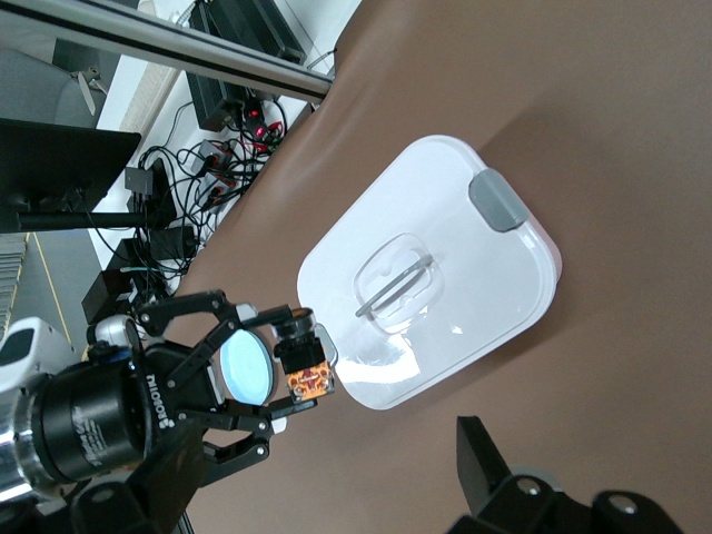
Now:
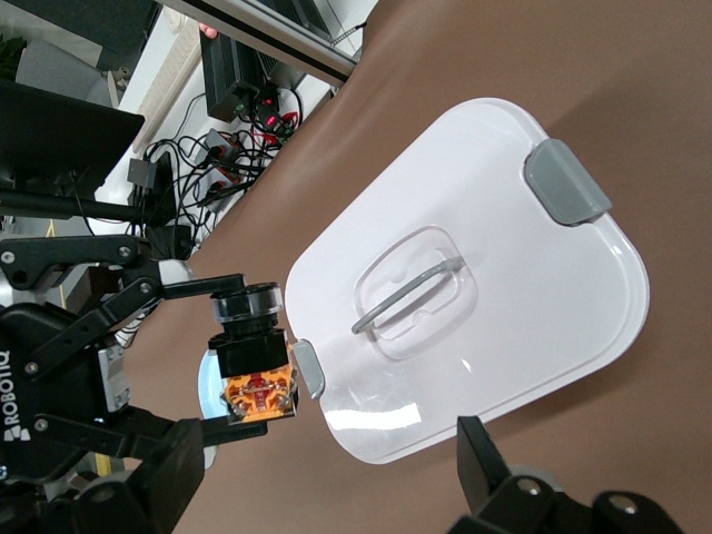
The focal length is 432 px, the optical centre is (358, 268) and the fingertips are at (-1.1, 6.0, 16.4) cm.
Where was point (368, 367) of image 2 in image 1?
[370, 340]
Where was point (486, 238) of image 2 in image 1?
[447, 241]
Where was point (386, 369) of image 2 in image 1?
[383, 340]
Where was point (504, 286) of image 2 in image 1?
[462, 275]
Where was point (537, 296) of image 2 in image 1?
[485, 281]
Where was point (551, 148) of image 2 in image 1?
[486, 177]
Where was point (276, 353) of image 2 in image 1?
[317, 355]
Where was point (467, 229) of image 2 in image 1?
[432, 235]
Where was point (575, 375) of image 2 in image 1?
[514, 332]
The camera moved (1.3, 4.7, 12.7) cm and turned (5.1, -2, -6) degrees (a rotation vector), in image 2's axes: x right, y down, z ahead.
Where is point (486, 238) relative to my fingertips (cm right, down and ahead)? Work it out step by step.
In image 1: (447, 241)
Lens distortion: small
With the camera's turn undone = (447, 241) rotated by (-5.1, 2, 6) degrees = (463, 290)
Disparity in y = 290 - 238 = 52 px
Pixels from centre = 290 - 268 = 22 px
Depth = (focal length * move down - pixels from centre * move ahead) / disparity = (432 * 4.7 - 22 * 12.7) / 52 = (2030.4 - 279.4) / 52 = 1751 / 52 = 33.7 cm
Right of the camera = (x - centre x) * depth / focal length = (486 - 358) * 33.7 / 432 = 10.0 cm
Down from the camera = (y - centre y) * depth / focal length = (238 - 268) * 33.7 / 432 = -2.3 cm
Offset = (right, down, depth) - fingertips = (10.0, -2.3, 33.7) - (-1.1, 6.0, 16.4) = (11.1, -8.3, 17.3) cm
Would the fingertips close on that exact spot? no
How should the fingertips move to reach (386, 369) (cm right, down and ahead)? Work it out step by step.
In image 1: (383, 340)
Lens distortion: small, but there's too little parallax to triangulate reliably
Estimated depth ≈ 40.6 cm
Right of the camera = (x - centre x) * depth / focal length = (386 - 358) * 40.6 / 432 = 2.6 cm
Down from the camera = (y - centre y) * depth / focal length = (369 - 268) * 40.6 / 432 = 9.5 cm
Offset = (right, down, depth) - fingertips = (2.6, 9.5, 40.6) - (-1.1, 6.0, 16.4) = (3.7, 3.5, 24.2) cm
Would the fingertips close on that exact spot? no
